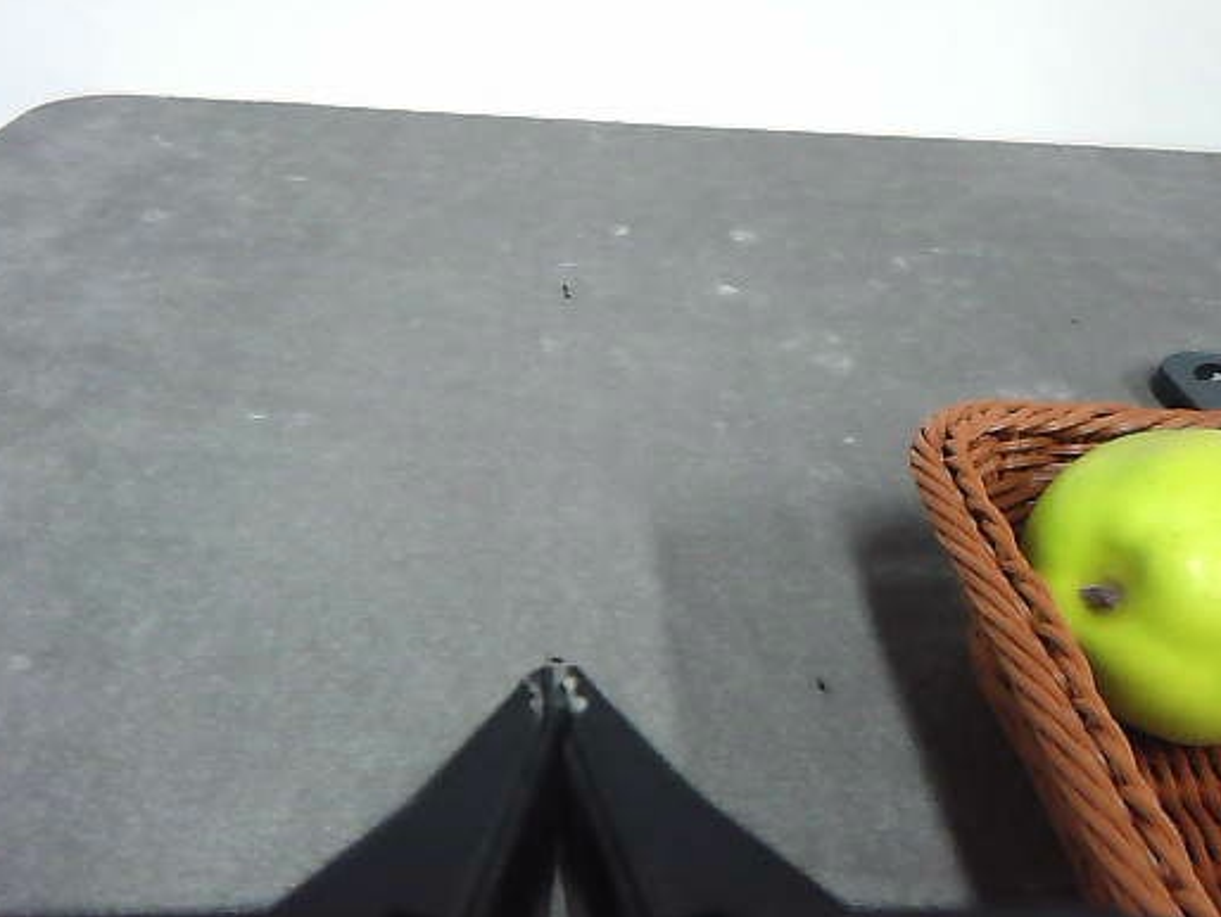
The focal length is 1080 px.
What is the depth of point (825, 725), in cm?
28.3
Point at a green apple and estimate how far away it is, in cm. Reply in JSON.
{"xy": [1179, 583], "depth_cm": 22.6}
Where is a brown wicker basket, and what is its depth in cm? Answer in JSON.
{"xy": [1015, 604], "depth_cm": 23.1}
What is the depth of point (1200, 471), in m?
0.238
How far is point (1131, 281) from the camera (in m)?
0.543
